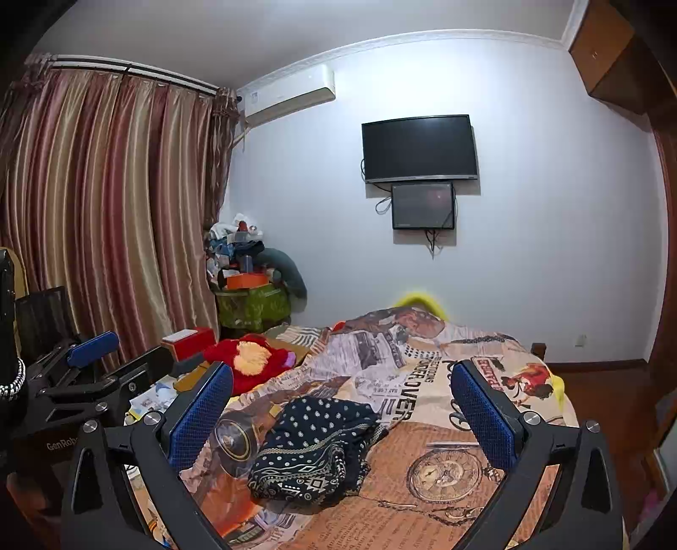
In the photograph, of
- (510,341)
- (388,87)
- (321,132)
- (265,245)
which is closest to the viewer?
(510,341)

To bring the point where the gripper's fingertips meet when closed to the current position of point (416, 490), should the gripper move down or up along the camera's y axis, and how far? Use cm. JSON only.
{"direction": "down", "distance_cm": 29.6}

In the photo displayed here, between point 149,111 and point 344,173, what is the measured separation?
1.678m

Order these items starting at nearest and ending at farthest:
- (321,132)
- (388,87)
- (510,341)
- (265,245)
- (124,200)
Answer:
(510,341), (124,200), (388,87), (321,132), (265,245)

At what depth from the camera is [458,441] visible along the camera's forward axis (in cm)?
41.3

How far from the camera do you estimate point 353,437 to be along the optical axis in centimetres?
40.7

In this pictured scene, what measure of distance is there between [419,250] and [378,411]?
127.3cm

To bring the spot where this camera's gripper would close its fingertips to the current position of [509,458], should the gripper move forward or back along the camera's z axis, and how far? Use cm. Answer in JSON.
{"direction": "back", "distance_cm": 7.5}

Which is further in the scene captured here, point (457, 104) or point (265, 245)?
point (265, 245)

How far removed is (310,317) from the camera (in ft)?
6.857

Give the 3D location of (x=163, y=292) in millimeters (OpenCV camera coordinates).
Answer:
(-1298, 53, 1588)

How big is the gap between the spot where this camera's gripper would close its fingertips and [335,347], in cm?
79.4

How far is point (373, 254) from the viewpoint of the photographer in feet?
5.837

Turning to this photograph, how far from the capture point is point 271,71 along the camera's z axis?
1.728 m

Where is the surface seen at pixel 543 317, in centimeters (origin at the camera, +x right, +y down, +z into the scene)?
(135.8, 21.1, 135.4)

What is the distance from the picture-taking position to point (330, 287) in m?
1.964

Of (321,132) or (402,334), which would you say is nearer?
(402,334)

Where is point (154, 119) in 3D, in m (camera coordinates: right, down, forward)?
(-1.474, -1.313, 1.328)

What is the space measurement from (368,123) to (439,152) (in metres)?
0.533

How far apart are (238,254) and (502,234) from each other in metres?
1.835

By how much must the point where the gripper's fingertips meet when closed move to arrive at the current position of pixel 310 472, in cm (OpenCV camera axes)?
(-5.0, 26.0, 20.5)

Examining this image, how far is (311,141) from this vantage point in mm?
1797

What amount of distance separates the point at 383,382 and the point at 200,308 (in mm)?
1645

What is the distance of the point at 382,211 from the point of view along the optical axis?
169.3 cm

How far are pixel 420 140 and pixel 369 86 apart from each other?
0.637 m

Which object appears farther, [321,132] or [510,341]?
[321,132]

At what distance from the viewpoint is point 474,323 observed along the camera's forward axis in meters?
1.575
